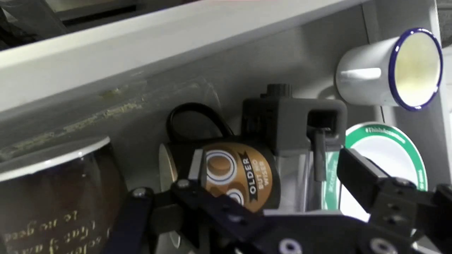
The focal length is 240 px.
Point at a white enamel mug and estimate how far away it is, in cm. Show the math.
Location: (390, 70)
Edges: (385, 105), (393, 38)
Apparent size = sqrt((393 - 385)**2 + (105 - 38)**2) = 67 px
Real size ~ 7.6 cm
Distance from the camera = focal length * real size / apparent size = 240 * 7.6 / 67 = 27.2 cm
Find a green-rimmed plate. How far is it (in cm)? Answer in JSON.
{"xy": [375, 138], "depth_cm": 31.5}
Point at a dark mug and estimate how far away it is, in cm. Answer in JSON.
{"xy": [63, 189], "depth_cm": 14.9}
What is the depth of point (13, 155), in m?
0.205
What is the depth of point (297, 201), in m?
0.248
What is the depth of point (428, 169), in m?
0.362
